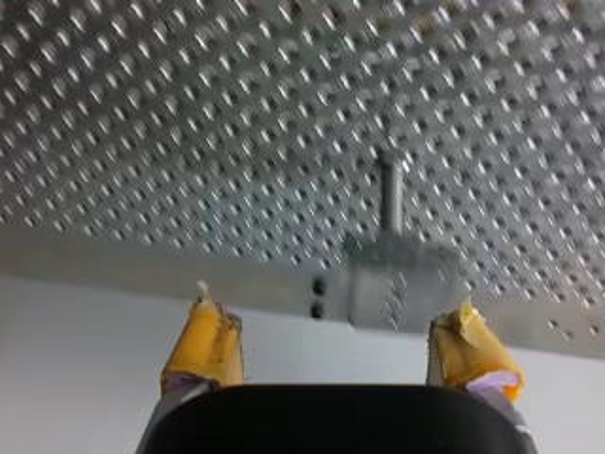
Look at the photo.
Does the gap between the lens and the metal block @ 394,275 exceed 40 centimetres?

Nope.

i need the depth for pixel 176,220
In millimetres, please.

379

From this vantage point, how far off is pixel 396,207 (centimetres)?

30.3

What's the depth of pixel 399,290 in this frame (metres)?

0.216

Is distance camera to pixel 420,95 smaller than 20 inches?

Yep.

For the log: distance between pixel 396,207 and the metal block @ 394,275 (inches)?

3.8

